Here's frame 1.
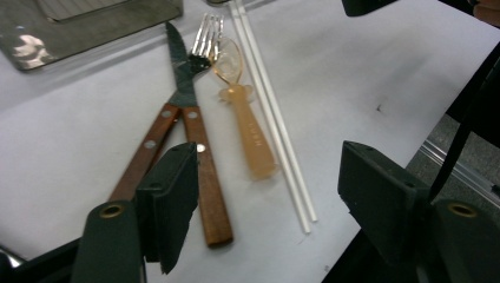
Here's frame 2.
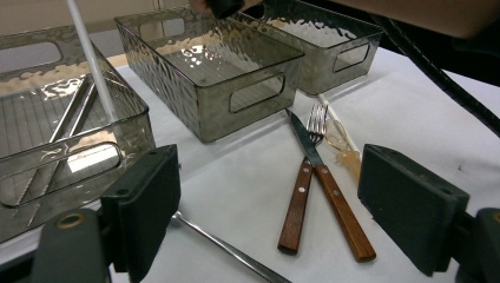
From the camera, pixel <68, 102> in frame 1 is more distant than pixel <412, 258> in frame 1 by 0.115 m.
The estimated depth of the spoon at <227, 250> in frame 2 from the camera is 0.203 m.
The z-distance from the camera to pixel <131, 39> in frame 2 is 0.360 m.
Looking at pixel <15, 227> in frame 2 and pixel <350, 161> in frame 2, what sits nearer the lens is pixel <15, 227> in frame 2.
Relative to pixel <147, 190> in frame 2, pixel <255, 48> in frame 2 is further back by 0.318 m.
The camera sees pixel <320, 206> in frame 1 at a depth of 0.171 m.
